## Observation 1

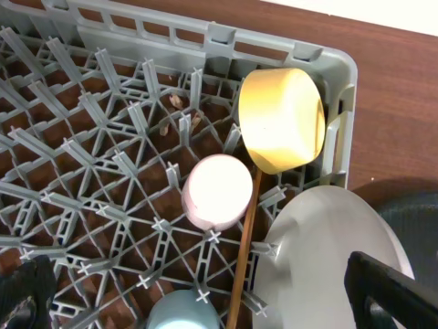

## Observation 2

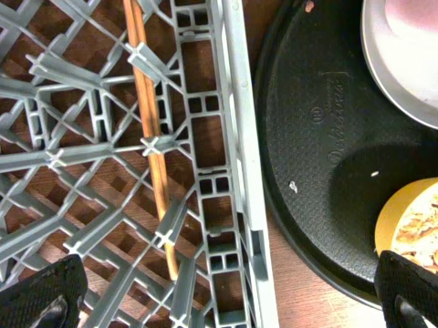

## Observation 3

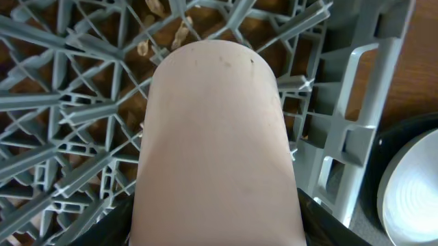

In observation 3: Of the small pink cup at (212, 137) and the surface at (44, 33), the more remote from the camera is the surface at (44, 33).
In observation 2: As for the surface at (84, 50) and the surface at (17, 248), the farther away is the surface at (84, 50).
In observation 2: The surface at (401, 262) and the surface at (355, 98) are 21 centimeters apart.
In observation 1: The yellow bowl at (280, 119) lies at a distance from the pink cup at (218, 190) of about 9 centimeters.
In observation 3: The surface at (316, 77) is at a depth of 24 centimeters.
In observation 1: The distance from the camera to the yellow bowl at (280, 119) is 29 centimeters.
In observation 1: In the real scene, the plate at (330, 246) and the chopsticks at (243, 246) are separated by 10 centimeters, point to point.
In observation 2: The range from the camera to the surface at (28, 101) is 24 centimeters.
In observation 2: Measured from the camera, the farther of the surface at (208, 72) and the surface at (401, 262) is the surface at (208, 72).
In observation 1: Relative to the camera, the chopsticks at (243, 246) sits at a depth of 33 centimeters.
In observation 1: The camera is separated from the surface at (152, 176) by 37 centimeters.
